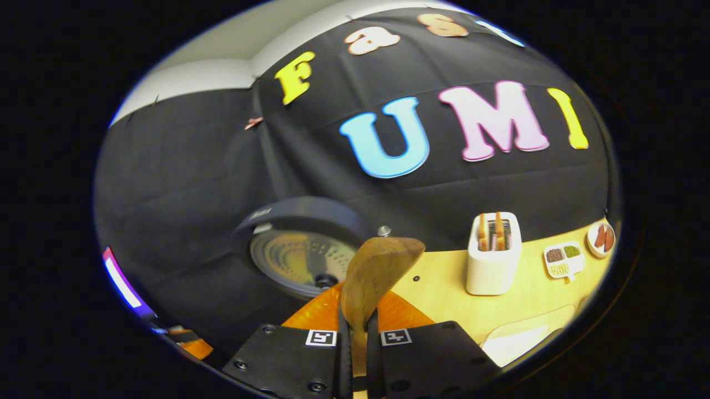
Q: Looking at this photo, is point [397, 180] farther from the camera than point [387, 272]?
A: Yes.
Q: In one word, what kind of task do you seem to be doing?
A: Cooking
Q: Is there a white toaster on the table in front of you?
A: Yes, there is.
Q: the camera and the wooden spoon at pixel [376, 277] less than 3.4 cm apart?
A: No.
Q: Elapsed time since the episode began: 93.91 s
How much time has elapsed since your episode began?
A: 93.91 seconds have elapsed since the episode began.
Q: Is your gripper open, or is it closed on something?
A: Closed on a wooden utensil
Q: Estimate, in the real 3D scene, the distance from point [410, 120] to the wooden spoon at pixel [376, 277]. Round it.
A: My estimate is 60 cm.
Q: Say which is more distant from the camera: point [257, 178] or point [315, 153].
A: Point [257, 178] is the more distant one.
